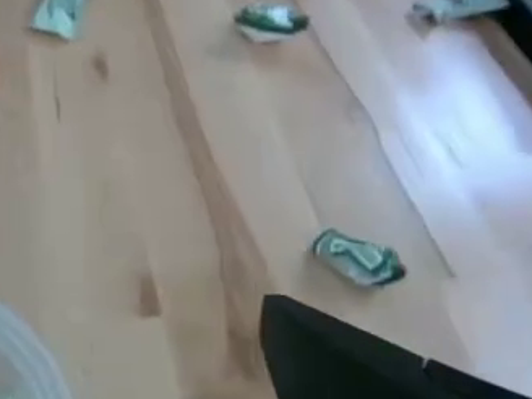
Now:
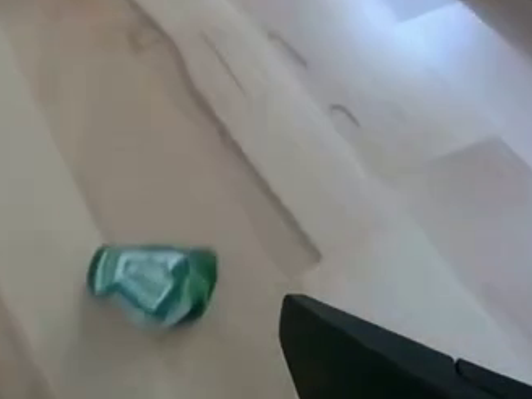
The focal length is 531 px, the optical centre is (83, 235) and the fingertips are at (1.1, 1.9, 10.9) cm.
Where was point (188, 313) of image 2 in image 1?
[390, 277]
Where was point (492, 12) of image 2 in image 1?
out of view
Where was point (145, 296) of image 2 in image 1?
[364, 260]
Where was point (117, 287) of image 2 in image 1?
[343, 252]
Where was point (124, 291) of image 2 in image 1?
[351, 254]
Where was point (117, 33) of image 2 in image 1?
[337, 105]
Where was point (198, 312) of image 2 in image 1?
[393, 278]
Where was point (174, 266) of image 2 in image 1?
[383, 250]
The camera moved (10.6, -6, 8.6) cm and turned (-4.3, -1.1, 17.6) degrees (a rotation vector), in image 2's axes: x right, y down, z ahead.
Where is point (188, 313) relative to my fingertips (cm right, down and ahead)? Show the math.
In image 1: (390, 277)
Lens distortion: small
Corrected for the turn = (390, 277) rotated by (4.3, 1.1, -17.6) degrees = (397, 140)
Disparity in x = 397 - 188 = 209 px
Pixels from centre = 397 - 83 = 314 px
Depth = (focal length · move right - pixels from centre · move ahead) / disparity = (531 · 10.6 - 314 · 8.6) / 209 = (5628.6 - 2700.4) / 209 = 2928.2 / 209 = 14.0 cm
Right of the camera = (x - centre x) · depth / focal length = (188 - 83) · 14.0 / 531 = 2.8 cm
Down from the camera = (y - centre y) · depth / focal length = (313 - 235) · 14.0 / 531 = 2.1 cm
From the fingertips = (right, down, depth) - fingertips = (2.8, 2.1, 14.0) - (1.1, 1.9, 10.9) = (1.7, 0.2, 3.1) cm
Between the fingers? no
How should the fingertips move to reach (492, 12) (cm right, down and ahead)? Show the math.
In image 1: out of view, so can't triangulate
Depth by eye ≈ 19.7 cm
Right of the camera ≈ 15.4 cm
Down from the camera ≈ -8.4 cm
From the fingertips = (right, down, depth) - fingertips = (15.4, -8.4, 19.7) - (1.1, 1.9, 10.9) = (14.3, -10.3, 8.8) cm
Between the fingers? no
